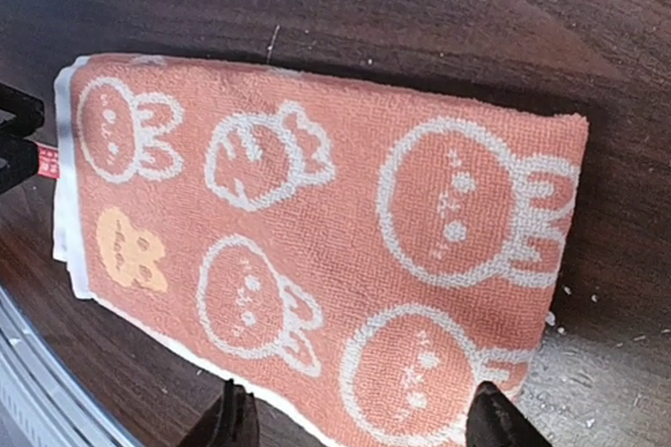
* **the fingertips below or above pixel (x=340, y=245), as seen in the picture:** below
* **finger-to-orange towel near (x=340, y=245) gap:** 2.5 in
